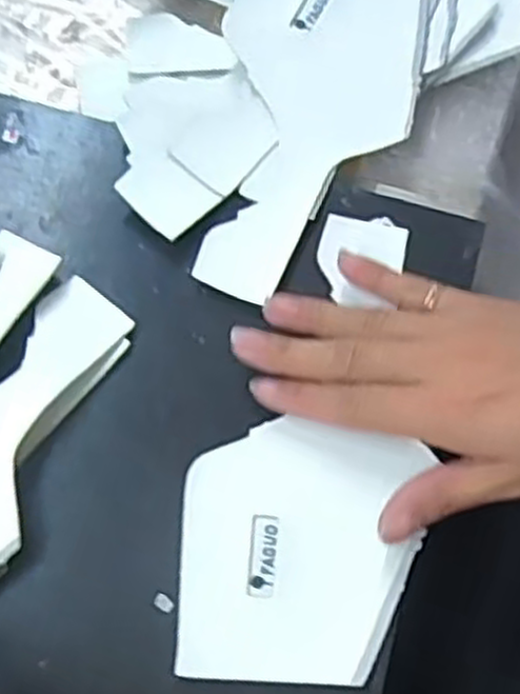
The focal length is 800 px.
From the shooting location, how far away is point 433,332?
13.54 inches

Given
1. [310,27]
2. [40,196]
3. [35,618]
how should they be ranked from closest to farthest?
[35,618], [40,196], [310,27]

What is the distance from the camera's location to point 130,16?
446 millimetres

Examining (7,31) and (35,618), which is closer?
(35,618)

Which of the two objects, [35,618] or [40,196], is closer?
[35,618]

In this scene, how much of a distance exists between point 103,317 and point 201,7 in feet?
0.621

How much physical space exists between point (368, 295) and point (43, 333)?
0.485 feet

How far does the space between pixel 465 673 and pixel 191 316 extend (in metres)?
0.220

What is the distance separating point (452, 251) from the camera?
0.397 meters

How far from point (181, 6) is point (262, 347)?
8.35 inches

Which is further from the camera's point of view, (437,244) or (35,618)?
(437,244)

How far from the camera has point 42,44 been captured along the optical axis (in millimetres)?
438

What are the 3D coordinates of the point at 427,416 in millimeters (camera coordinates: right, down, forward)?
(65, 28, 324)

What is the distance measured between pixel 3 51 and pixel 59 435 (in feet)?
0.736

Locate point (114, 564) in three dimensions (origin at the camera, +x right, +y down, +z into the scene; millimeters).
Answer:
(-63, 94, 332)

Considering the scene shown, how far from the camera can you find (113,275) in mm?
375

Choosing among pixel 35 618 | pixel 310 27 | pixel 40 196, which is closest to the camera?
pixel 35 618

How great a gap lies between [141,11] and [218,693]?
35.3 centimetres

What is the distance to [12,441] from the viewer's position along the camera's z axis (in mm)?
326

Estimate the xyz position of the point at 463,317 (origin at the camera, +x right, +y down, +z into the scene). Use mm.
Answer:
(84, -11, 348)

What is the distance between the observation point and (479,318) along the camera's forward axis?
34.5cm

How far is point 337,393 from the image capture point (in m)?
0.339

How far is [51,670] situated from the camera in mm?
315
